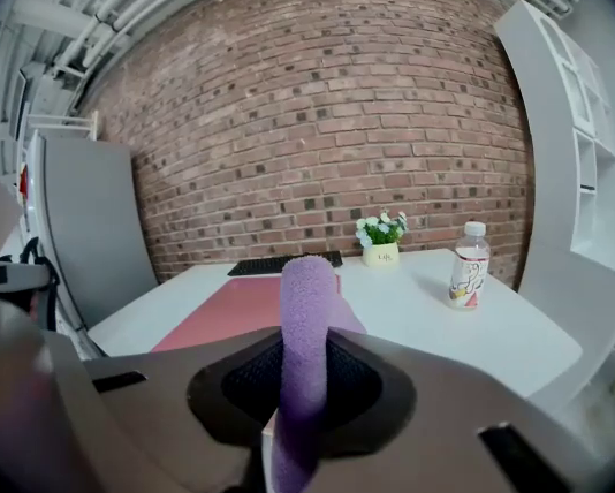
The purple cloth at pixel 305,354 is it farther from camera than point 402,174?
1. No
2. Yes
1
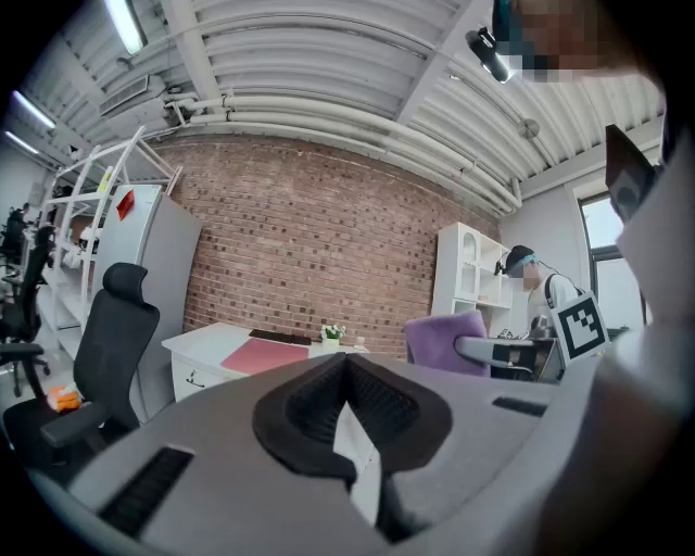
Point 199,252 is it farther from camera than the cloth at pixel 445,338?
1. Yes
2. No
1
